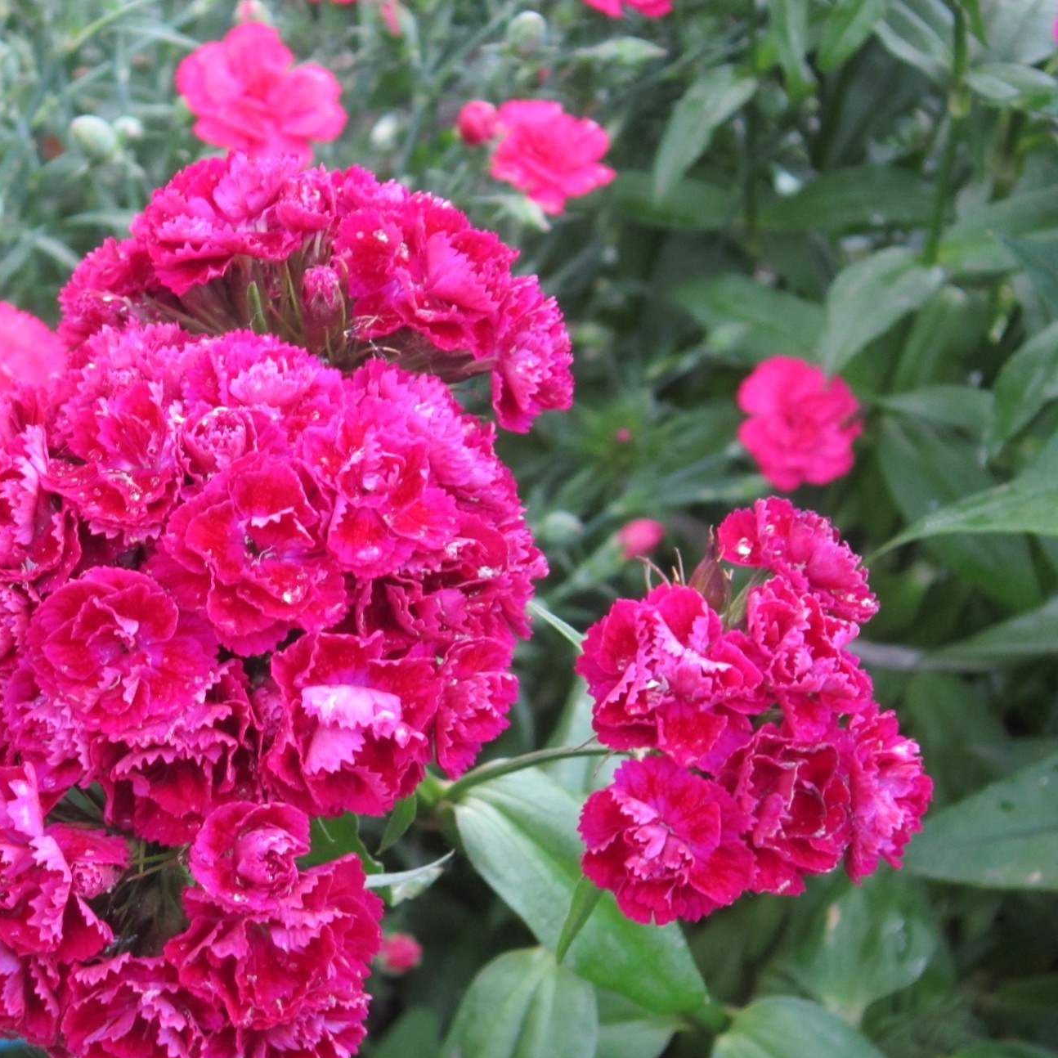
From this vantage point, how far off is the pink sweet william cluster at (187, 688)? Use a full sentence.
From the lens, the pink sweet william cluster at (187, 688) is about 0.238 m away.

Let me know whether the magenta flower head at (744, 728) is farther from the camera than 0.1 m.
Yep

The point at (1013, 52) vs the point at (165, 639): is the first one farther from the camera?
Yep

So which is further, the point at (979, 753) or the point at (254, 173)? Use a full sentence.
Seen from the camera, of the point at (979, 753) and the point at (254, 173) the further one is the point at (979, 753).

